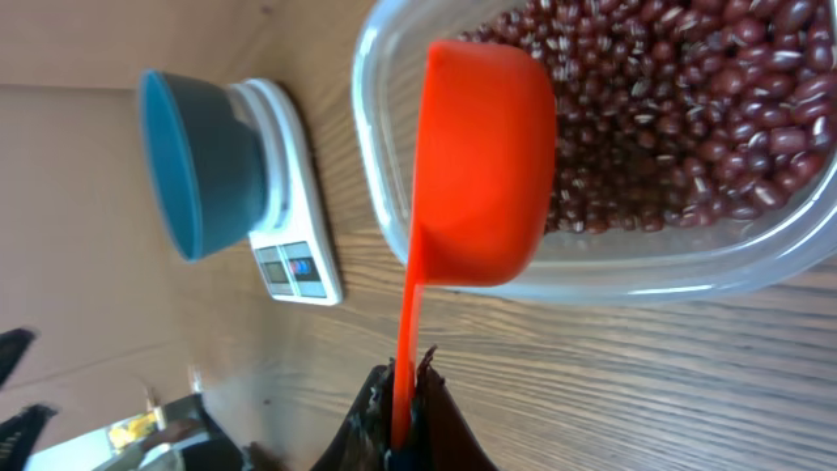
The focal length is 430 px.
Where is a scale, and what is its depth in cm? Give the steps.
Position in the image: (289, 236)
Edges: (252, 80), (304, 302)
Span in pixels = √((304 - 252)² + (302 - 80)²) = 228 px
Real span ≈ 21.1 cm
Depth = focal length × real span / span in pixels = 430 × 21.1 / 228 = 39.8 cm
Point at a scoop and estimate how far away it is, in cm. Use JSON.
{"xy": [487, 118], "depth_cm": 9.1}
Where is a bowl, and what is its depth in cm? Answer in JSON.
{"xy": [634, 261], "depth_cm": 17.3}
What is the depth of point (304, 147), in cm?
36.5
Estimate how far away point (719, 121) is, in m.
0.121
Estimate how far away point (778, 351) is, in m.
0.148
